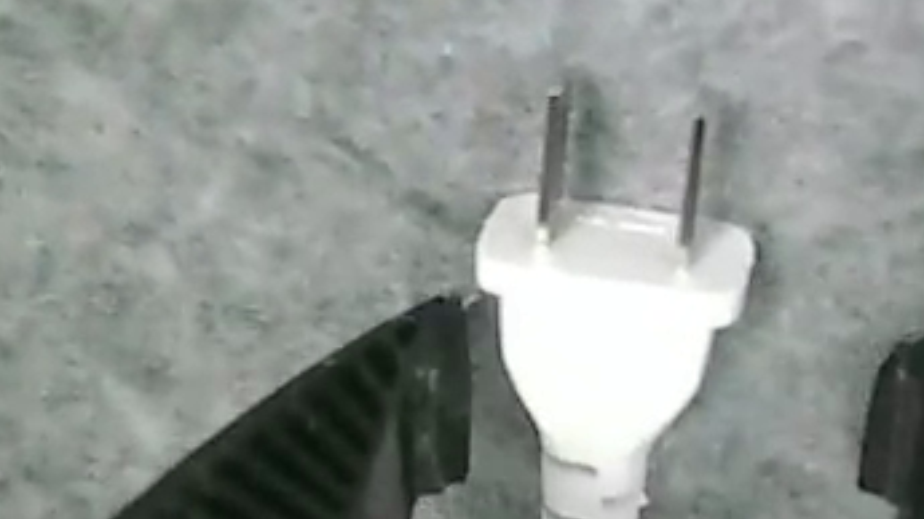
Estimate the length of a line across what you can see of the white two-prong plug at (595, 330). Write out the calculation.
Physical size ≈ 2.5 cm
Edge pixels: (474, 276), (701, 378)
Size in the image = sqrt((701 - 474)^2 + (378 - 276)^2) = 249 px
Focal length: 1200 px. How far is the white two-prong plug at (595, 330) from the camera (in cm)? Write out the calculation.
Depth = focal length * physical size / size in the image = 1200 * 2.5 / 249 = 12.0 cm
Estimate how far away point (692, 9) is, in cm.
11.4
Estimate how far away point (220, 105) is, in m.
0.128
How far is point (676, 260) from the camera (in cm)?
12.1
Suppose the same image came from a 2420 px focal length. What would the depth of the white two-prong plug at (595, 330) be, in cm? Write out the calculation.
Depth = focal length * physical size / size in the image = 2420 * 2.5 / 249 = 24.3 cm
